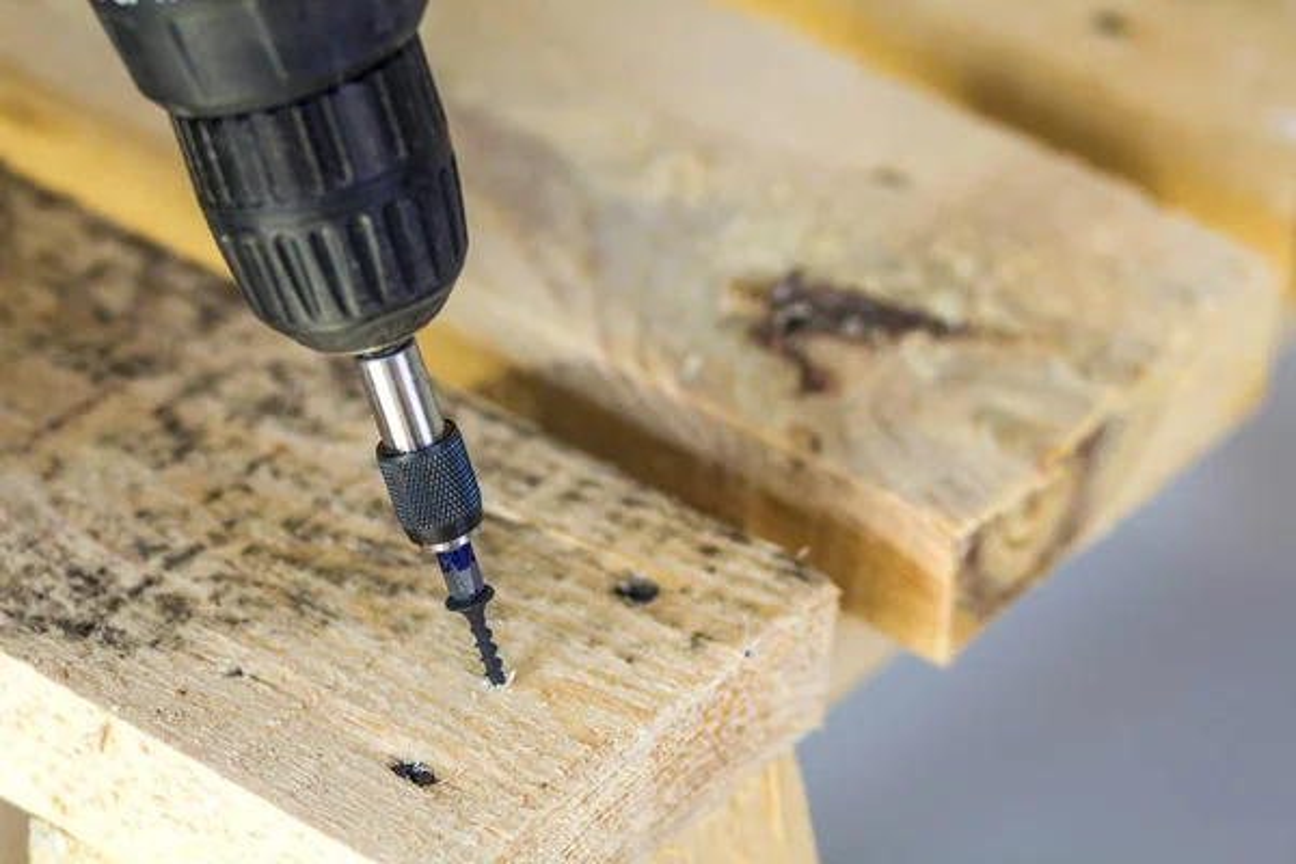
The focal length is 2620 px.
Q1. camera distance: pixel (355, 646) less than pixel (223, 68)?
A1. No

Q2. How distant is the ribbed grip at (338, 206) from pixel (355, 646), in mm? No need to be exact. Reply in plain English.
A2. Estimated: 92 mm.

Q3. Looking at this photo, what's the depth of the ribbed grip at (338, 206), in mm? No need to be exact. Reply in plain English.
A3. It's 394 mm away.

Q4. What depth would a depth sensor at the camera report for pixel (800, 420), in mm? No need to be exact. Reply in plain English.
A4. About 504 mm from the camera.

